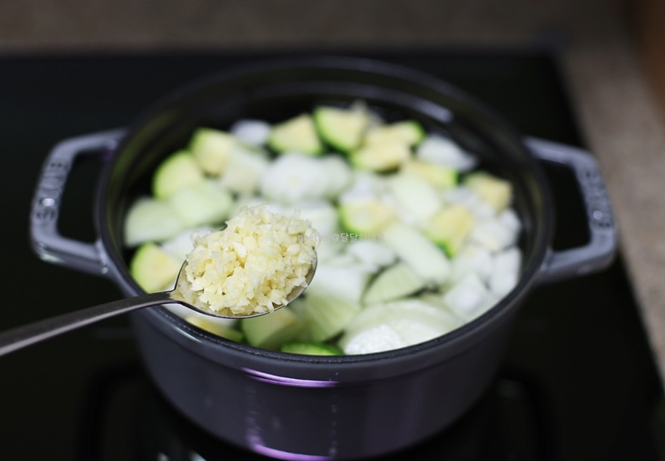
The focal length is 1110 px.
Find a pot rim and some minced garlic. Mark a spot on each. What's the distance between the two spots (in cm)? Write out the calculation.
Pot rim: pixel (336, 362), depth ≈ 44.7 cm
Minced garlic: pixel (249, 263), depth ≈ 46.2 cm
Offset in the image plane ≈ 5.3 cm
Depth offset = 46.2 - 44.7 = 1.5 cm
Distance = √(offset in the image plane² + depth offset²) = √(5.3² + 1.5²) = 5.5 cm
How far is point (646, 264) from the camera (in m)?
0.626
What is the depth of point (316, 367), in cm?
44.7
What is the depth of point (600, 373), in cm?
56.8
